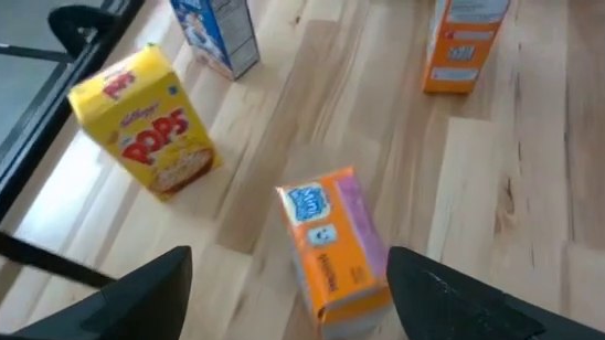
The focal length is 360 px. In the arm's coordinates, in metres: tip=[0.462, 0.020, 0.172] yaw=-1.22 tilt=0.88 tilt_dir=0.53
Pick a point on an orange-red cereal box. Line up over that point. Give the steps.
Orange-red cereal box: at (331, 262)
Going straight down, the gripper lands at: (312, 308)
Gap right in the picture ≈ 0.010 m
Gap up in the picture ≈ 0.019 m
Picture right, in the arm's axes = (cos(yaw), sin(yaw)) = (cos(-1.22), sin(-1.22)) = (0.344, -0.939)
Picture up, in the arm's axes = (-sin(yaw), cos(yaw)) = (0.939, 0.344)
Move = gap right · picture right + gap up · picture up = 0.010 · (0.344, -0.939) + 0.019 · (0.939, 0.344) = (0.021, -0.003) m
New position = tip + move = (0.462, 0.020) + (0.021, -0.003) = (0.483, 0.017) m
Distance to move = √(0.021² + (-0.003)²) = 0.021 m
Lined up already (within 0.02 m)? 0.021 ≥ 0.02, so no
